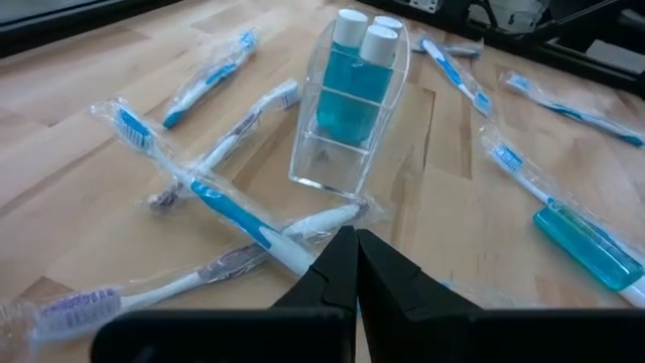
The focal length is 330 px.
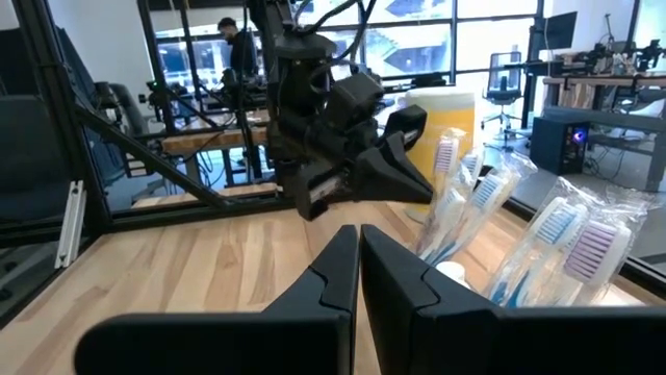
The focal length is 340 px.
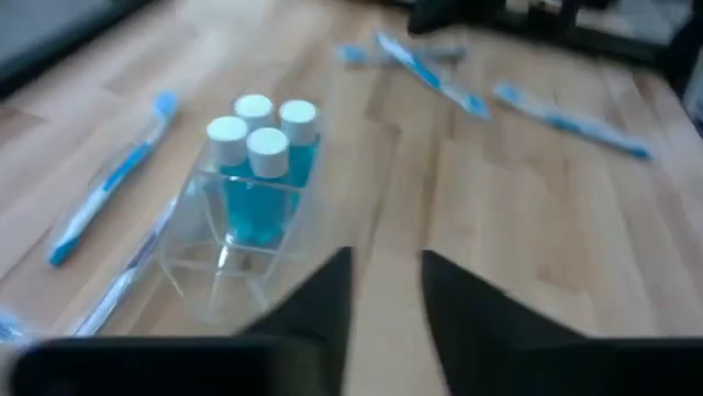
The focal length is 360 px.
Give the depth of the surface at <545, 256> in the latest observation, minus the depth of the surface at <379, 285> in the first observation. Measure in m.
0.203 metres

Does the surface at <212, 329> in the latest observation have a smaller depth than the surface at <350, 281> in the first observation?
no

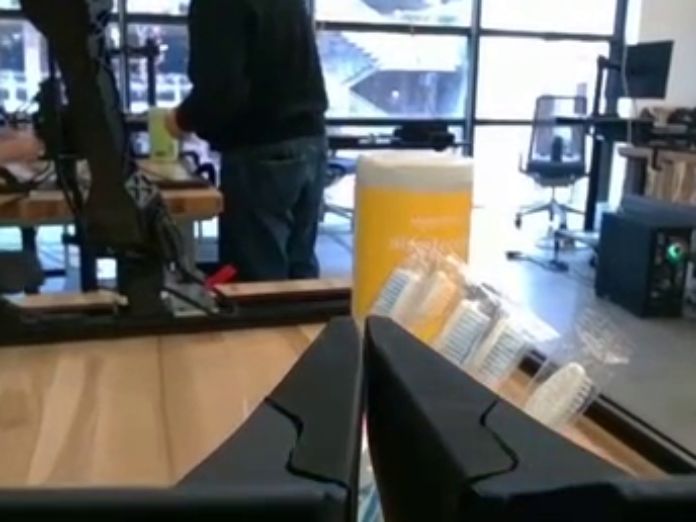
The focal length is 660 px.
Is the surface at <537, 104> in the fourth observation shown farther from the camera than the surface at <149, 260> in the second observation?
yes

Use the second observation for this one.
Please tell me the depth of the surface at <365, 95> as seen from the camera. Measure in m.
0.316 metres

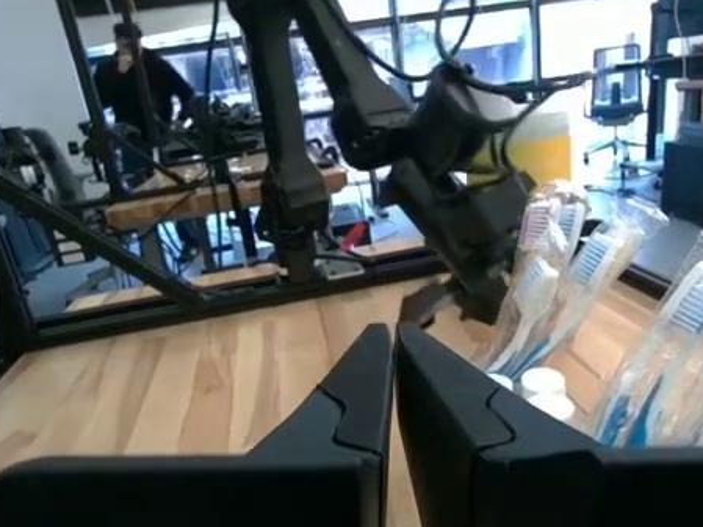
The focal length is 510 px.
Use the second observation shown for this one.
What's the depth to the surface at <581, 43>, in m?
3.549 metres

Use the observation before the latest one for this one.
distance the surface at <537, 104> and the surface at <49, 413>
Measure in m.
4.912 metres

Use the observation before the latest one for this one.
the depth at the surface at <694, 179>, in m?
3.589 metres

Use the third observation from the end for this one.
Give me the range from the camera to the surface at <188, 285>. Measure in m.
0.243 metres

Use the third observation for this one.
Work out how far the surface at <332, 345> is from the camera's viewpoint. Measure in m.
0.068 metres

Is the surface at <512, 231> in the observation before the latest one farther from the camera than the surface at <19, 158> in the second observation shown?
yes

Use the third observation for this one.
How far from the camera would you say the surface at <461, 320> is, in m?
0.073 metres

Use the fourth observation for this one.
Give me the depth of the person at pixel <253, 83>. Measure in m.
1.734 metres

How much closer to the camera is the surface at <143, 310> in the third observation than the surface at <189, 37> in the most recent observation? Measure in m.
3.443 metres

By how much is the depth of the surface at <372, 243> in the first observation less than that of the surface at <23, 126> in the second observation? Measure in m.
1.846 metres

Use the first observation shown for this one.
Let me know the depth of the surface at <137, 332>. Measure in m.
0.036 metres

